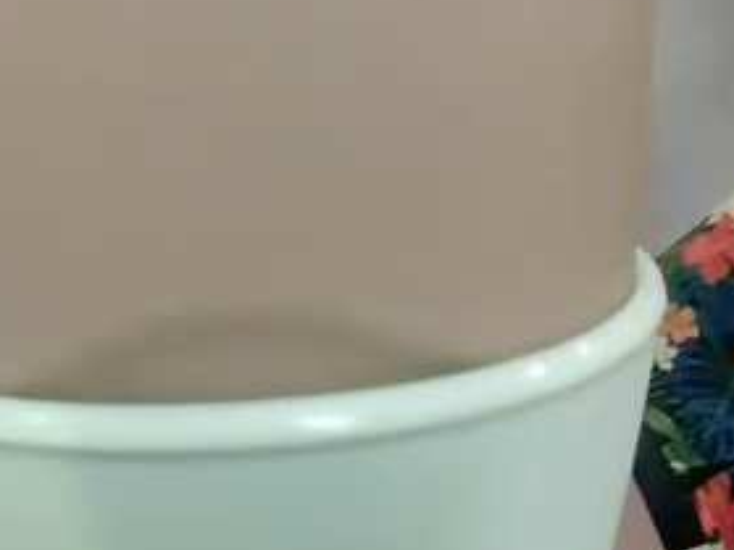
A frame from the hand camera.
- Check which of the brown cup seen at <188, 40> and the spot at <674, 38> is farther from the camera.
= spot at <674, 38>
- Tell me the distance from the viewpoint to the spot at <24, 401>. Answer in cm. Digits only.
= 5.6
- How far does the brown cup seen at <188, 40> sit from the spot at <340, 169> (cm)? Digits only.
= 1.1
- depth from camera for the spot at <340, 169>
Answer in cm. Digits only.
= 5.5
